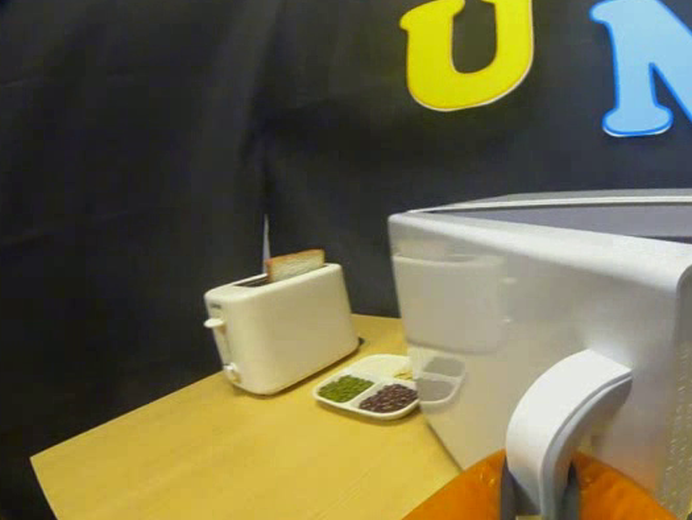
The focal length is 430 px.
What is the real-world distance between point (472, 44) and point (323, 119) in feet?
1.260

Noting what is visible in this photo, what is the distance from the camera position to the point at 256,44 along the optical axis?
1.021 meters

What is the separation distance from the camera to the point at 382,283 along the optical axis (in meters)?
0.922

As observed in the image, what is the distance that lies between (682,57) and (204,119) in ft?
3.269

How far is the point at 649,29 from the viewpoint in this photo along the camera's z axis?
1.521 feet

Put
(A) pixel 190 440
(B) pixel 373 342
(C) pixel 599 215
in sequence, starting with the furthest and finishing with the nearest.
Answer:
1. (B) pixel 373 342
2. (A) pixel 190 440
3. (C) pixel 599 215

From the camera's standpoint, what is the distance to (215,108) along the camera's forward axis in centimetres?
99.4

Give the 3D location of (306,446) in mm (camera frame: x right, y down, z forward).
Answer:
(-62, 228, 444)

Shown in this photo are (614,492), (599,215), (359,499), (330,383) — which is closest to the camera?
(614,492)

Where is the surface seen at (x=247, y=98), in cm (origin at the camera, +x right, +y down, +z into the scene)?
(-29.8, -45.9, 103.9)

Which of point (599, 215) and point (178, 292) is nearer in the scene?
point (599, 215)

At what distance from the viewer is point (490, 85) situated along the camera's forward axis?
0.691m

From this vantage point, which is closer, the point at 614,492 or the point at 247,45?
the point at 614,492

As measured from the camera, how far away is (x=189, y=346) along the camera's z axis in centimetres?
99.4

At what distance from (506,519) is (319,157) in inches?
37.85

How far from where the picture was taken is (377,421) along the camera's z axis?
1.535 feet

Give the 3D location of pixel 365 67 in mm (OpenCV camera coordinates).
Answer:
(2, -476, 877)

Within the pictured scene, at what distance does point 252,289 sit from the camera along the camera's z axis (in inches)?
23.55

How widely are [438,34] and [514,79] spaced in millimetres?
218

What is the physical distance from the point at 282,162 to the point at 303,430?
2.487 feet

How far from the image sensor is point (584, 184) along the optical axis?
60.2 centimetres

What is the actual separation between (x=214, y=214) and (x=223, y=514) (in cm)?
80.6

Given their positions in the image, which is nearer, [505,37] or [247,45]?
[505,37]
